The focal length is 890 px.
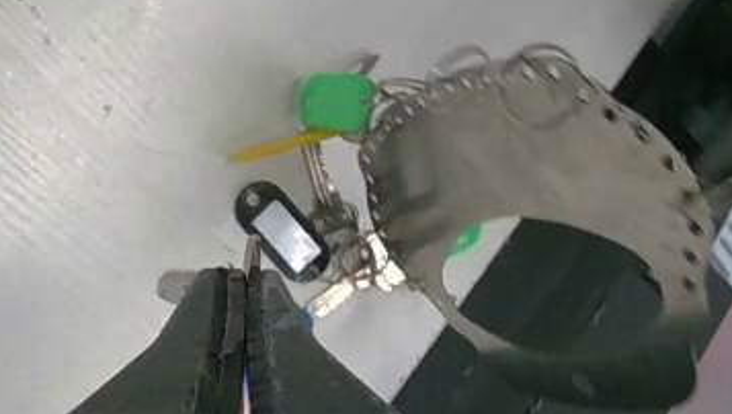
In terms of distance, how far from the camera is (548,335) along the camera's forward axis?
43.1 cm

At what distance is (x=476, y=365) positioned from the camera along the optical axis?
415 millimetres

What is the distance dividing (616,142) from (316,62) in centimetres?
17.1

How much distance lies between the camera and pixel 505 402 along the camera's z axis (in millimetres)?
422

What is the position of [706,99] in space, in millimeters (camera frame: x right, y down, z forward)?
(169, -55, 470)

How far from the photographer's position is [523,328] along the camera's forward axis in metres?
0.426

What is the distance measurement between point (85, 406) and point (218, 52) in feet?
0.926

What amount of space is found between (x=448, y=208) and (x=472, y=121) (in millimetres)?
33

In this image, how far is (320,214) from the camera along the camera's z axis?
37.3 centimetres

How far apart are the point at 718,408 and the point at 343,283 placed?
0.751 ft

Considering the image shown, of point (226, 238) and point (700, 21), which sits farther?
point (700, 21)

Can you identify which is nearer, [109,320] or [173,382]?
[173,382]

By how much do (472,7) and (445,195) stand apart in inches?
6.26

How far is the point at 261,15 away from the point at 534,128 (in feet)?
0.509

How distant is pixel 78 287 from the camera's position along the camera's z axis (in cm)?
32.8

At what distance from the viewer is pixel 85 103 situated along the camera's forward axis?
328mm

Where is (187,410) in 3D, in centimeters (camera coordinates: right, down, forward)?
(-1.7, 1.9, 8.4)

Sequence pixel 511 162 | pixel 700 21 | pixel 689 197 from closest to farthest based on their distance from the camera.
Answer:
pixel 689 197 → pixel 511 162 → pixel 700 21

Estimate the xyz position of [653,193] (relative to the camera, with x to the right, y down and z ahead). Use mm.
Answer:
(70, -3, 230)

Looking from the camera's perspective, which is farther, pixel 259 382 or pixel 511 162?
pixel 511 162

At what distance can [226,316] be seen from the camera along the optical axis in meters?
0.115

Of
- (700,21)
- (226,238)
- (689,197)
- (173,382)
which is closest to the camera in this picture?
(173,382)

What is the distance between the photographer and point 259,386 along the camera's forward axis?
9.4cm
